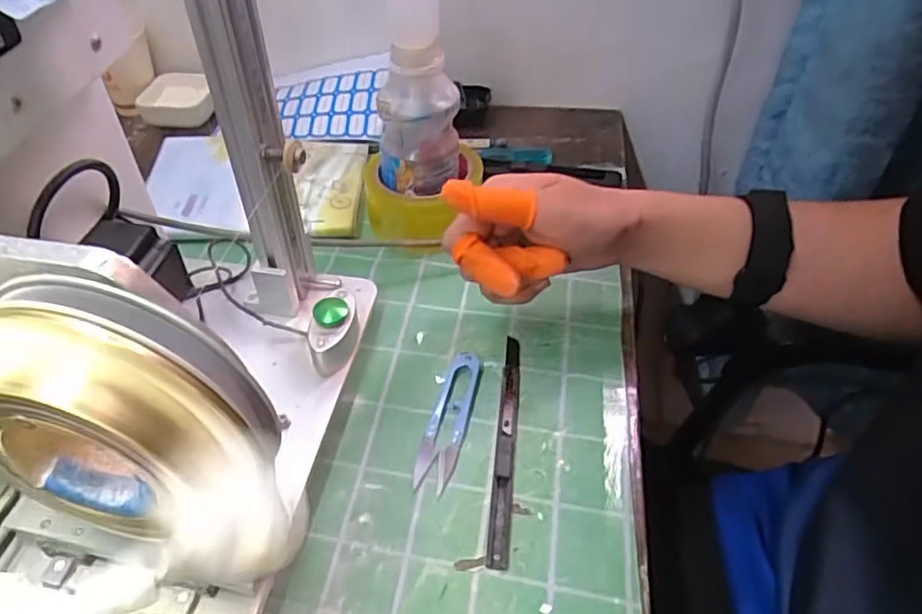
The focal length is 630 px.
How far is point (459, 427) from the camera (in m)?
0.400
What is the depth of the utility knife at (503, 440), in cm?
38.7
